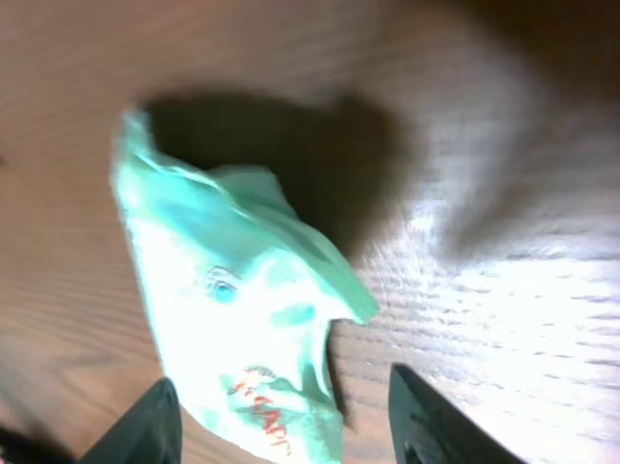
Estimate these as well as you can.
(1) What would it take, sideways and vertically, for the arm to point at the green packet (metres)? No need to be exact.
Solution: 0.00 left; 0.02 up
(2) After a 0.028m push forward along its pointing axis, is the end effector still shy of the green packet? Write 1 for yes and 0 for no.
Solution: 0
